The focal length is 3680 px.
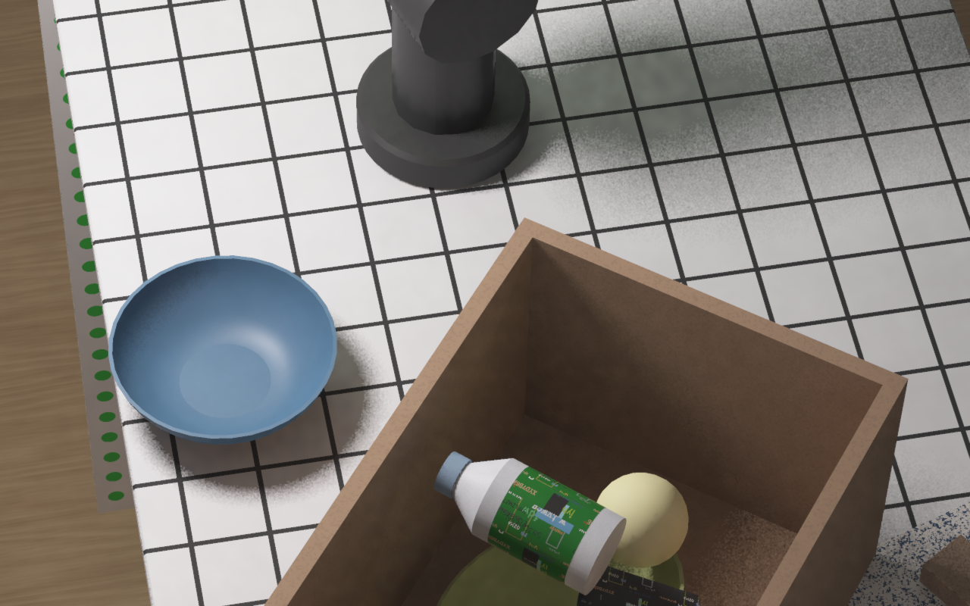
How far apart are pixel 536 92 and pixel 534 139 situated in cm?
5.0

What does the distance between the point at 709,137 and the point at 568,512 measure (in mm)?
564

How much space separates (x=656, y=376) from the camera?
2.672 meters

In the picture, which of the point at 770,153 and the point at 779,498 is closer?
the point at 779,498

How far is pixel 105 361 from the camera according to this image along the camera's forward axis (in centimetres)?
356.7

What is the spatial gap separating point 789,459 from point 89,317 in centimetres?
103.6

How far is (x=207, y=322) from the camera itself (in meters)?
2.836

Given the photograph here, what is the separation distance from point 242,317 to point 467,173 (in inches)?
8.77

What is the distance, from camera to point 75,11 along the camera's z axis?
304.0 centimetres

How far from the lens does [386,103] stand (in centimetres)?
294.0

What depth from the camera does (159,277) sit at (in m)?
2.813

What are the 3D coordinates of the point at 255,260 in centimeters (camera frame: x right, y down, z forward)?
(-17.6, -3.2, 282.3)

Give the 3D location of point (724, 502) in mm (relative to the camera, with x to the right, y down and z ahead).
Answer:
(179, 149, 2747)

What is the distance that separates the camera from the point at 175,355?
2821mm

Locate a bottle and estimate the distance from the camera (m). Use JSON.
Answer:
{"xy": [533, 518], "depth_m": 2.493}

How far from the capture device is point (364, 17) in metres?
3.042

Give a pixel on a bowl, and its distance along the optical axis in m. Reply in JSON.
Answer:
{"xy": [223, 348], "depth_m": 2.828}

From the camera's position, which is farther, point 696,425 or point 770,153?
point 770,153

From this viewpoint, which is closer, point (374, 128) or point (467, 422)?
point (467, 422)
